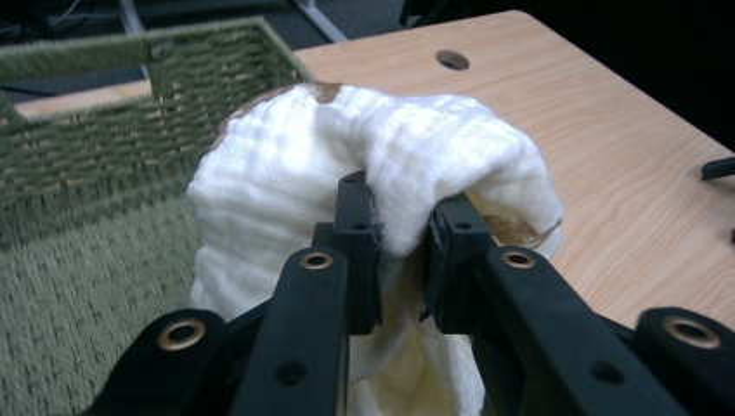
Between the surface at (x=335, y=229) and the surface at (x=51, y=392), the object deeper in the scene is the surface at (x=51, y=392).
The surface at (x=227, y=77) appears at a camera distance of 11.7 in.
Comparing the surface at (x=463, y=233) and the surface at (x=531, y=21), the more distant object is the surface at (x=531, y=21).
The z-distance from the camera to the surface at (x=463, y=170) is 3.8 in.
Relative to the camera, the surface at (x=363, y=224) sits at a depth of 3.3 in.
